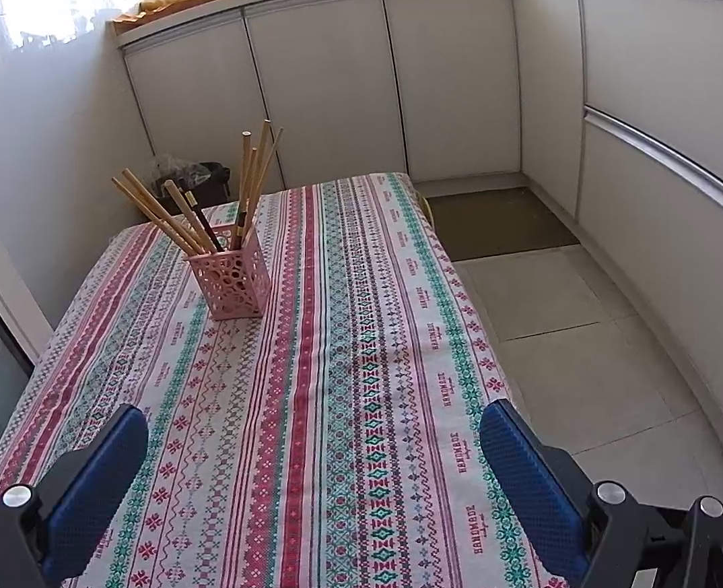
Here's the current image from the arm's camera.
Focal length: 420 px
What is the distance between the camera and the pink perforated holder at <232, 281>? ~47.2 cm
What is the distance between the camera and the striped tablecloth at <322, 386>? ~39.8 cm
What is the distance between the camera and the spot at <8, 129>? ~52.1 cm
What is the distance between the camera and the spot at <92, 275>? ~63.0 cm
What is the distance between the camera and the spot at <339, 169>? ~128.0 cm
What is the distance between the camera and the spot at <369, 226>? ~64.1 cm
